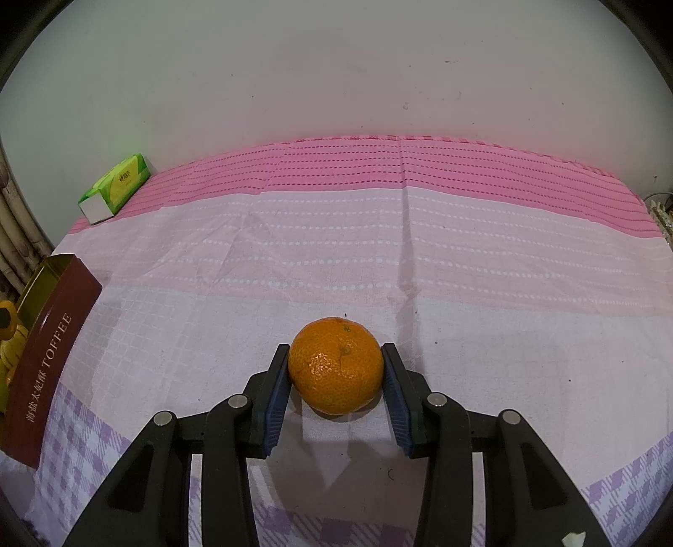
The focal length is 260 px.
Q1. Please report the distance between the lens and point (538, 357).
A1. That's 10.7cm.

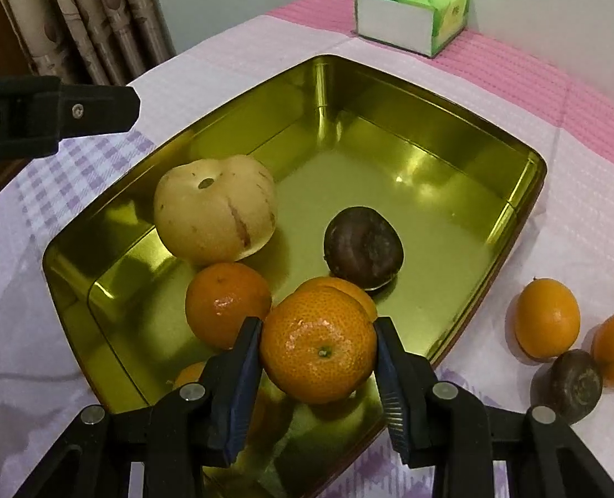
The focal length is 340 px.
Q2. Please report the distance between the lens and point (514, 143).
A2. That's 16.0cm.

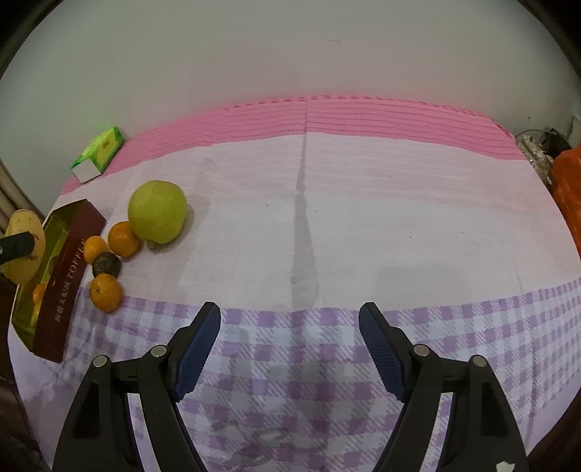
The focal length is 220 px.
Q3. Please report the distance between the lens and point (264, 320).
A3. That's 16.1cm.

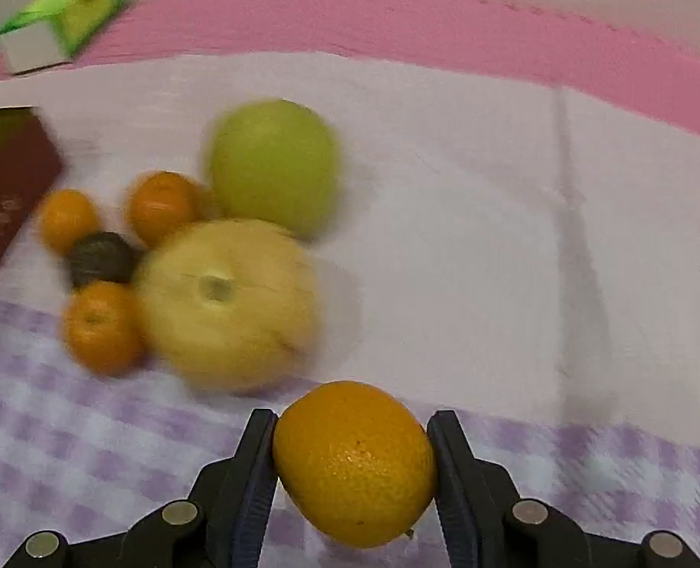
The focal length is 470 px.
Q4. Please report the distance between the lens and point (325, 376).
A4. That's 18.4cm.

